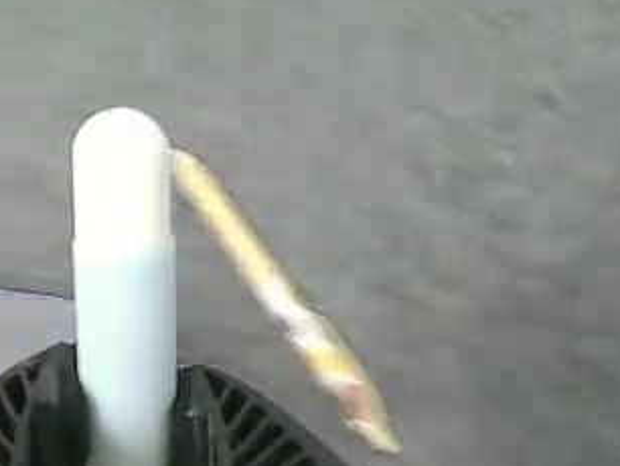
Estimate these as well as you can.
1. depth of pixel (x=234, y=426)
~11.6 centimeters
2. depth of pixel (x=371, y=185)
~40.0 centimeters
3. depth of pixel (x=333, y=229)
~39.0 centimeters
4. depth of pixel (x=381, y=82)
~41.9 centimeters
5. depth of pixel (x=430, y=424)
~36.5 centimeters
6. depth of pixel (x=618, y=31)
~44.6 centimeters
